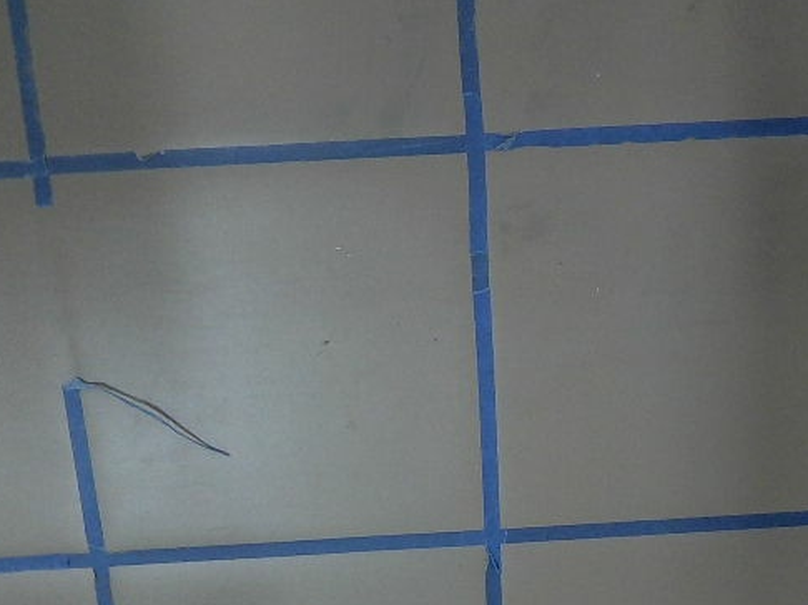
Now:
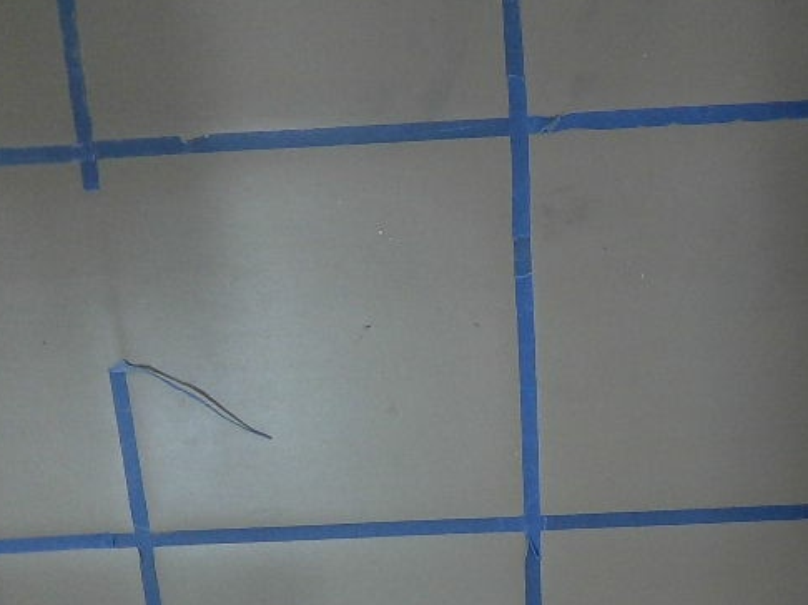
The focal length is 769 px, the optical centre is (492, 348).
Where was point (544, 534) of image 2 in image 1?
[504, 547]
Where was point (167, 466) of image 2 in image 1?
[122, 484]
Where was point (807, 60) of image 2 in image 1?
[755, 81]
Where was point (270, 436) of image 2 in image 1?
[228, 453]
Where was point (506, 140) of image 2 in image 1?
[463, 157]
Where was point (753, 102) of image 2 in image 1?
[704, 121]
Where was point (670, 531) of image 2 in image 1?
[629, 542]
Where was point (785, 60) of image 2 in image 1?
[734, 81]
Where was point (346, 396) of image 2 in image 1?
[305, 412]
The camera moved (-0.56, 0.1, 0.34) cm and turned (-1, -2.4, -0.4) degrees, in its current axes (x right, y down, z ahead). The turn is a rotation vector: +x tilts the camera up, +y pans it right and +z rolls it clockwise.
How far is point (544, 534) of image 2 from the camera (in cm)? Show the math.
Same point in image 1: (504, 547)
Lens distortion: small
Without the rotation = (504, 547) rotated by (1, 2.4, 0.4) degrees = (535, 533)
Disparity in x = 535 - 544 = -9 px, too small to triangulate
Depth ≈ 48.5 cm
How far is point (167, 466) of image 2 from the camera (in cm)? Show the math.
Same point in image 1: (122, 484)
Lens distortion: small
Without the rotation = (122, 484) rotated by (1, 2.4, 0.4) degrees = (161, 465)
Disparity in x = 161 - 167 = -6 px, too small to triangulate
Depth ≈ 47.6 cm
